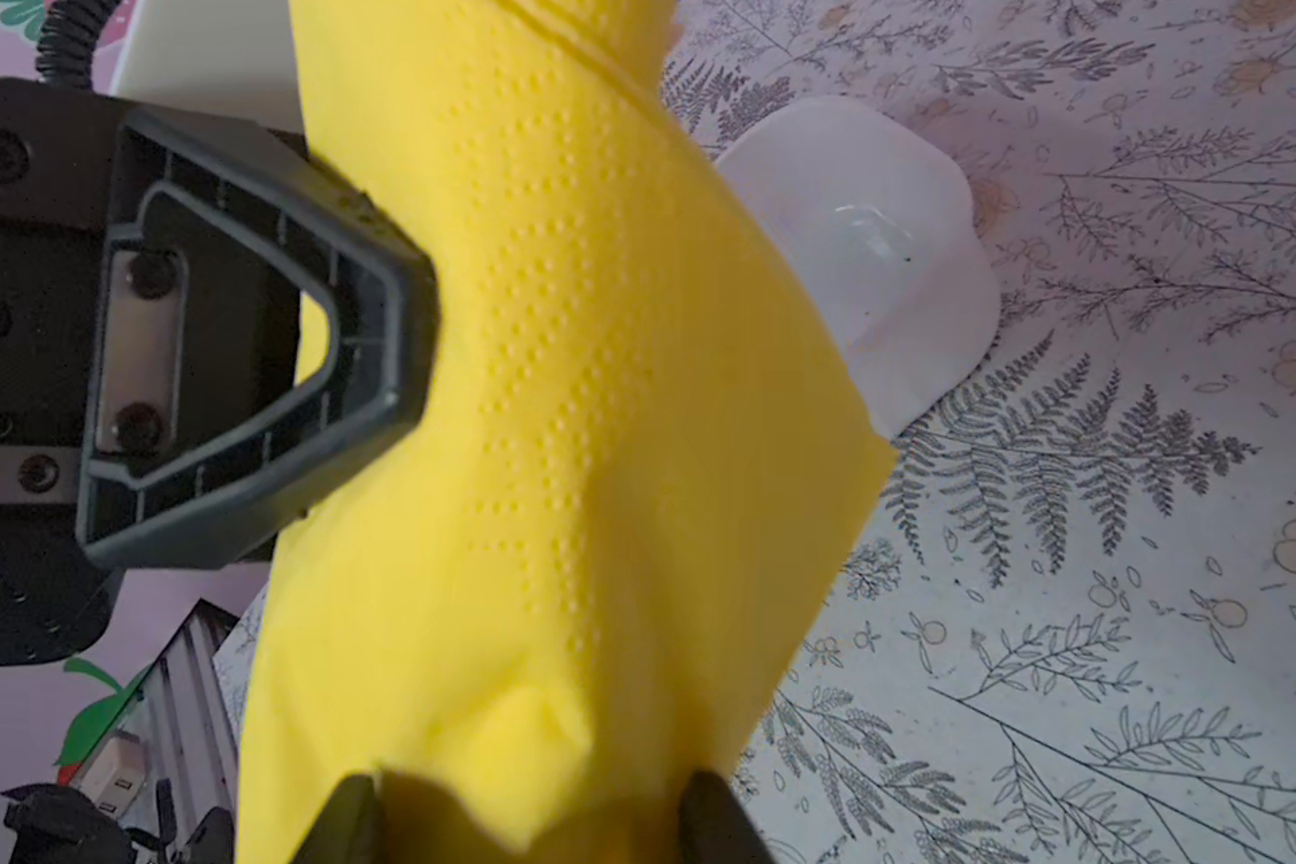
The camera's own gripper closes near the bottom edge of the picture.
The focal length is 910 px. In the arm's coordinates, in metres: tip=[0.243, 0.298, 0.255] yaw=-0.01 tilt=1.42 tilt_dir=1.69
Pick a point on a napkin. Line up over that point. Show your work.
Napkin: pixel (541, 601)
Spot straight below the gripper: (521, 832)
Gap right in the picture: about 0.020 m
Gap up in the picture: about 0.006 m
Picture right, in the arm's axes = (cos(yaw), sin(yaw)) = (cos(-0.01), sin(-0.01)) = (1.000, -0.010)
Picture up, in the arm's axes = (-sin(yaw), cos(yaw)) = (0.010, 1.000)
Move = gap right * picture right + gap up * picture up = 0.020 * (1.000, -0.010) + 0.006 * (0.010, 1.000) = (0.020, 0.006) m
New position = tip + move = (0.243, 0.298) + (0.020, 0.006) = (0.263, 0.304) m
Length of the move = sqrt(0.020^2 + 0.006^2) = 0.021 m
Lined up to begin with (within 0.02 m)? 0.021 >= 0.02, so no
